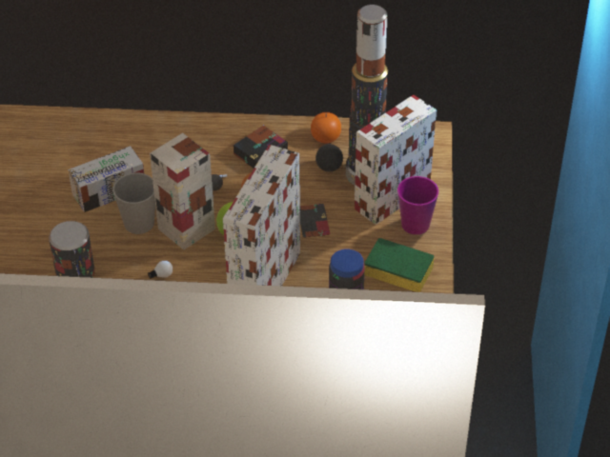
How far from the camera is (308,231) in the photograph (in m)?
2.807

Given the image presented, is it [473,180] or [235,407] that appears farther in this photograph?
[473,180]

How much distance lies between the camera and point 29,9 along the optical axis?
14.739ft

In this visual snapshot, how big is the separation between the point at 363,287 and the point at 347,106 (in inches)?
62.62

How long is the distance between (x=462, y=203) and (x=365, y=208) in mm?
1121

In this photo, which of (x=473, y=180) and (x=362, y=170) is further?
(x=473, y=180)

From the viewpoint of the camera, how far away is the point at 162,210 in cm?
275.6

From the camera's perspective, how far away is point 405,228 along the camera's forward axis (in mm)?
2801

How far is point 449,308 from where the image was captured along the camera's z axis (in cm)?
208.8

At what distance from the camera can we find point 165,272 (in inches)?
106.56

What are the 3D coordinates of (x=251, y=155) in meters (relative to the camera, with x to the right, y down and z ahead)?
(-0.109, -0.148, 2.918)

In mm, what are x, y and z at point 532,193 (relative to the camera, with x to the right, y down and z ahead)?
(618, -95, 3919)

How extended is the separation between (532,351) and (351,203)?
878mm

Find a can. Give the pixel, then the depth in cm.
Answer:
(71, 250), 263.6 cm

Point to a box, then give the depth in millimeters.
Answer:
(265, 222), 2501 millimeters

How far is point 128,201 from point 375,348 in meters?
0.825

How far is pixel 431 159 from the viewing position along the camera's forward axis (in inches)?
111.52

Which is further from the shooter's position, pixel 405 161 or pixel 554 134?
pixel 554 134

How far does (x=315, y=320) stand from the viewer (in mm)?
2125
